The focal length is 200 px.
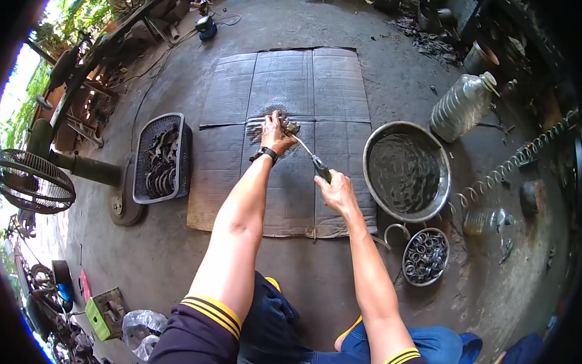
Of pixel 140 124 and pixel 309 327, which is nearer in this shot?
pixel 309 327

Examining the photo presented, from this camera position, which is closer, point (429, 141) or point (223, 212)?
point (223, 212)

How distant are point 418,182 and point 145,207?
104.0 cm

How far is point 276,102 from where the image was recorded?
680mm

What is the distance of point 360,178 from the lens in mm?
597

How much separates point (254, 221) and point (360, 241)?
0.667ft

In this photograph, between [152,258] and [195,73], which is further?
[195,73]

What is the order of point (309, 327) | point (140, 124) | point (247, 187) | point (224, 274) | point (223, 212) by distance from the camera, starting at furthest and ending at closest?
point (140, 124) → point (309, 327) → point (247, 187) → point (223, 212) → point (224, 274)

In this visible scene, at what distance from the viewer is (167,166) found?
0.668 meters

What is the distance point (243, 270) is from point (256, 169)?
0.223 meters

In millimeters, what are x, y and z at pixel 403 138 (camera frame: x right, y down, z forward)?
(368, -142, 553)

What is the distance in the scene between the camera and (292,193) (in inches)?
23.99

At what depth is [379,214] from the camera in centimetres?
56.2

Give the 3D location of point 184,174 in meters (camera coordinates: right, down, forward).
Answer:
(-0.378, -0.026, 0.616)

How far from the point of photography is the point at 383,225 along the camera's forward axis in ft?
1.822

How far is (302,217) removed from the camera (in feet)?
1.947

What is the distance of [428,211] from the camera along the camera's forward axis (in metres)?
0.502

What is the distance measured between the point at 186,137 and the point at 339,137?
0.555 metres

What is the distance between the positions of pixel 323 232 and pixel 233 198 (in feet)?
1.170

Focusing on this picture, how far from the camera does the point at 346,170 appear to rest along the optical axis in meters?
0.604

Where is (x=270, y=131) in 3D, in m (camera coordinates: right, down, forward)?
(-0.051, -0.129, 0.483)

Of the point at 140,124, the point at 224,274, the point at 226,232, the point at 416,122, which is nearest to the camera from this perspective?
the point at 224,274

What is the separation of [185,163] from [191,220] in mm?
205
